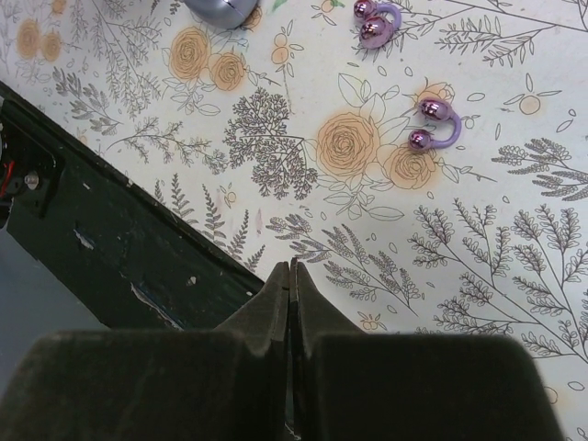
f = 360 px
distance from camera to the spot at pixel column 455, row 238 (cm): 19.9
est. distance the spot at pixel column 554, row 115 to the spot at pixel column 30, row 130 (cm): 44.1
lens-to-spot at pixel column 30, row 130 distance (cm): 36.4
more remote of the spot at pixel column 439, row 233 and the spot at pixel column 55, row 313: spot at pixel column 55, row 313
the spot at pixel column 312, row 193 or the spot at pixel column 550, row 344 in front: spot at pixel column 550, row 344
distance the spot at pixel column 550, row 344 to the spot at pixel column 55, row 313 (cm): 41.4
the spot at pixel column 554, row 115 z-depth (cm): 17.7
real distance the spot at pixel column 312, row 193 to the spot at pixel column 455, row 238 (cm): 8.9
